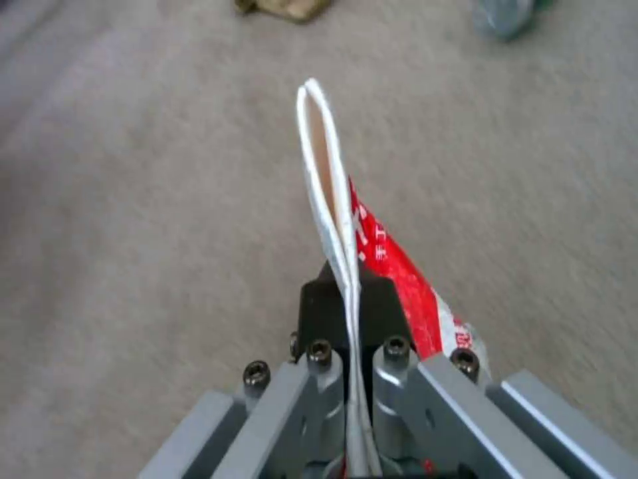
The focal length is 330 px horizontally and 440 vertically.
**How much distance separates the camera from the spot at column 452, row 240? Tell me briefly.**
246 millimetres or so.

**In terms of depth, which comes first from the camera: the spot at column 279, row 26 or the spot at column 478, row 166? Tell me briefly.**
The spot at column 478, row 166 is closer.

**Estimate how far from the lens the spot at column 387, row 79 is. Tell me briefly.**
Depth: 350 millimetres.

